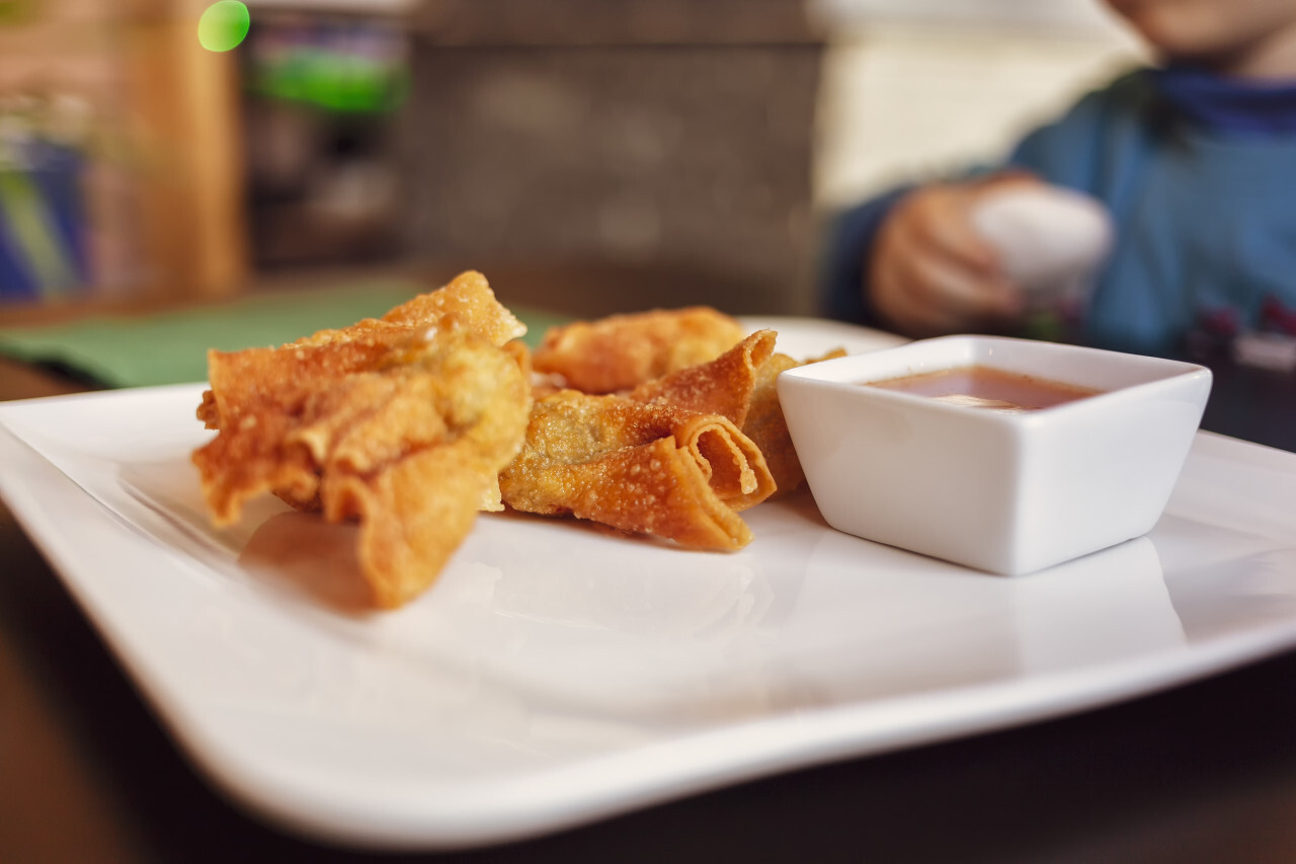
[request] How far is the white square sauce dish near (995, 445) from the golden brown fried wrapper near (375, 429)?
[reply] about 4.9 inches
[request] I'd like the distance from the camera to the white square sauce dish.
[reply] about 14.2 inches
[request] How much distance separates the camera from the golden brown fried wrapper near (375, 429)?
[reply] about 13.5 inches
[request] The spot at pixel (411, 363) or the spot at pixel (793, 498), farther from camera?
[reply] the spot at pixel (793, 498)
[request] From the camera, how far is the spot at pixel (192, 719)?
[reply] about 11.3 inches
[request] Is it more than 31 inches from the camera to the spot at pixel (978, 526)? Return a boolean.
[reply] false
